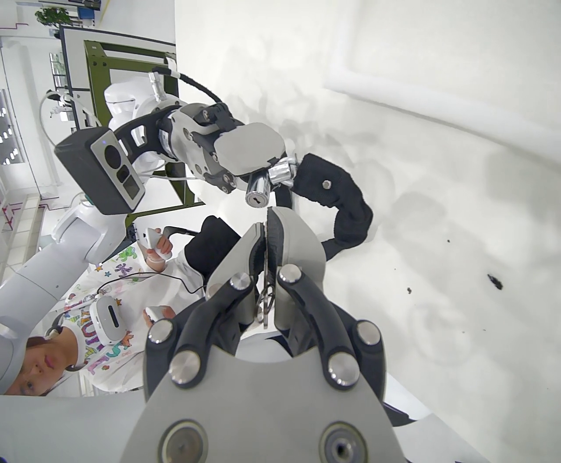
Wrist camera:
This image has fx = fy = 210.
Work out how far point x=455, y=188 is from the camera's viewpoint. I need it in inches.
6.5
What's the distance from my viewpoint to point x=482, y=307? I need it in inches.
6.7
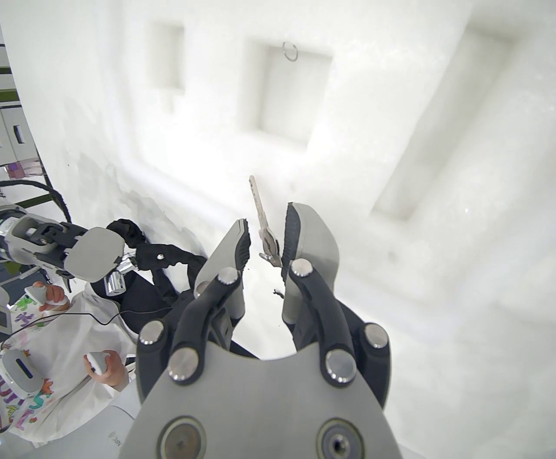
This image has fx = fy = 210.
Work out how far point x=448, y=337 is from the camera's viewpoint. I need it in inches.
6.3
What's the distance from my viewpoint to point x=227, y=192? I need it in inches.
6.5
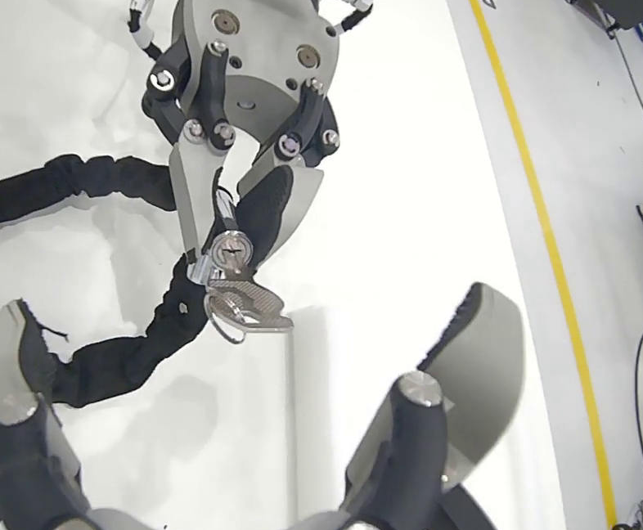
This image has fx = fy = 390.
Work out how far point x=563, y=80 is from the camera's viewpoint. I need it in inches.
109.0
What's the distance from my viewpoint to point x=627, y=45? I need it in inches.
157.1
